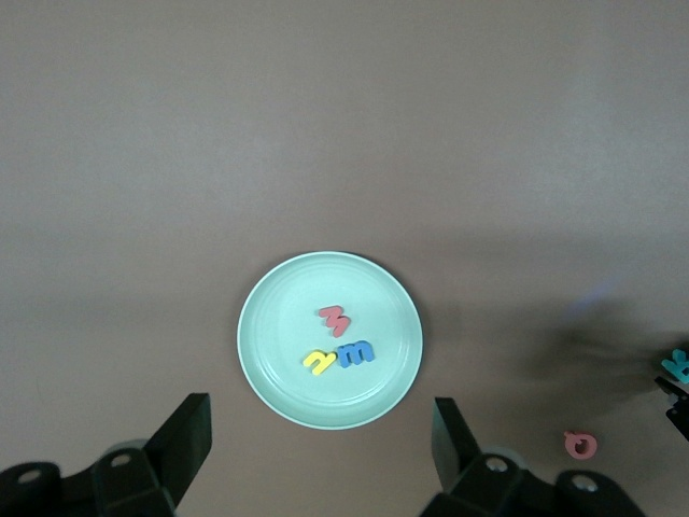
(1) Is pixel (x=205, y=65) in excess of 30 centimeters from the lens?
Solution: Yes
(2) Please tell me the depth of pixel (x=416, y=365) as seen from the camera. Answer in centimeters. Tell me briefly.
Solution: 44.9 centimeters or so.
(3) Tell me how far into the scene pixel (x=106, y=418) sits, measured from the camera. Answer in centimeters. Tell me briefly.
Solution: Looks like 49.9 centimeters.
(4) How far apart, point to point, are pixel (x=231, y=331) and pixel (x=561, y=134) (centimeters)? Answer in a sentence.
Solution: They're about 41.8 centimeters apart.
(5) Please tell me the depth of pixel (x=231, y=331) as seen from the camera. Answer in centimeters. Tell me briefly.
Solution: About 47.8 centimeters.
(6) Along the viewing direction, how far away is pixel (x=28, y=78) (centimeters)? Answer in a sentence.
Solution: It's roughly 44.2 centimeters from the lens.
(7) Compute the depth of pixel (x=561, y=134) in camera coordinates. Answer in centimeters. Answer in a sentence.
Solution: It's roughly 43.4 centimeters from the lens.
